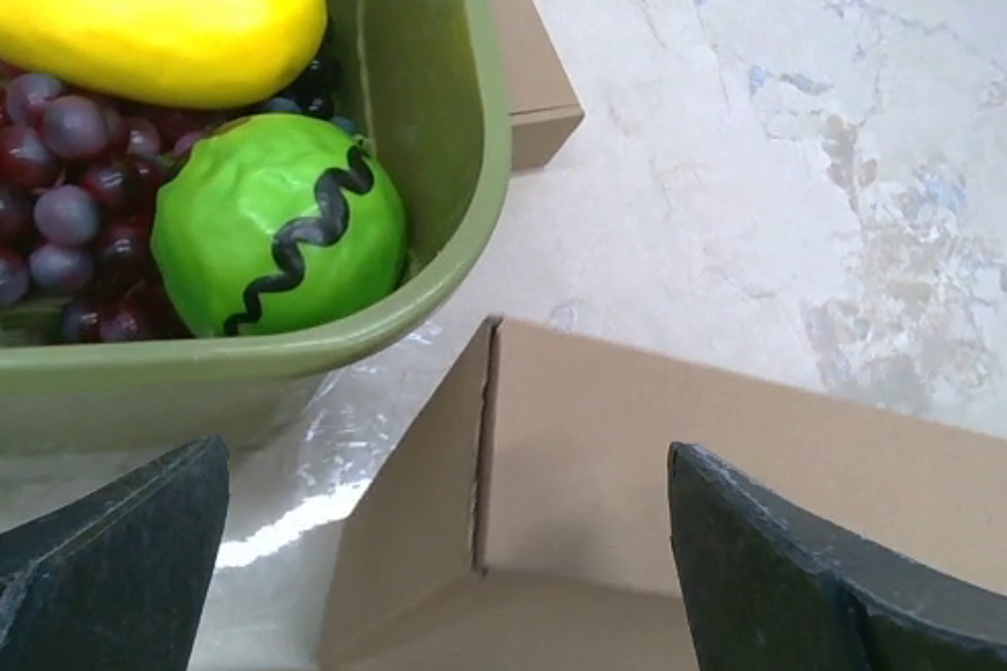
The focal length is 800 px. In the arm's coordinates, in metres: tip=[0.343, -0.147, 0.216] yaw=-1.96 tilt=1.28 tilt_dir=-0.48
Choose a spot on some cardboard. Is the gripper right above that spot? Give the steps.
Cardboard: pixel (545, 105)
Going straight down, the gripper lands at: (318, 581)
Offset right in the image ≈ 0.083 m
Offset up in the image ≈ 0.218 m
Image right, in the arm's axes = (cos(yaw), sin(yaw)) = (cos(-1.96), sin(-1.96)) = (-0.379, -0.925)
Image up, in the arm's axes = (-sin(yaw), cos(yaw)) = (0.925, -0.379)
Move = offset right × image right + offset up × image up = 0.083 × (-0.379, -0.925) + 0.218 × (0.925, -0.379) = (0.170, -0.159) m
Goal = tip + move = (0.343, -0.147) + (0.170, -0.159) = (0.513, -0.306) m
Distance to move = √(0.170² + (-0.159)²) = 0.233 m
Lined up (within 0.02 m)? 0.233 ≥ 0.02, so no
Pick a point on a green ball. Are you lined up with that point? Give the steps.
Green ball: pixel (281, 217)
Going straight down, the gripper lands at: (318, 581)
Offset right in the image ≈ -0.034 m
Offset up in the image ≈ 0.085 m
Image right, in the arm's axes = (cos(yaw), sin(yaw)) = (cos(-1.96), sin(-1.96)) = (-0.379, -0.925)
Image up, in the arm's axes = (-sin(yaw), cos(yaw)) = (0.925, -0.379)
Move = offset right × image right + offset up × image up = -0.034 × (-0.379, -0.925) + 0.085 × (0.925, -0.379) = (0.092, -0.001) m
Goal = tip + move = (0.343, -0.147) + (0.092, -0.001) = (0.435, -0.148) m
Distance to move = √(0.092² + (-0.001)²) = 0.092 m
Lined up (within 0.02 m)? 0.092 ≥ 0.02, so no
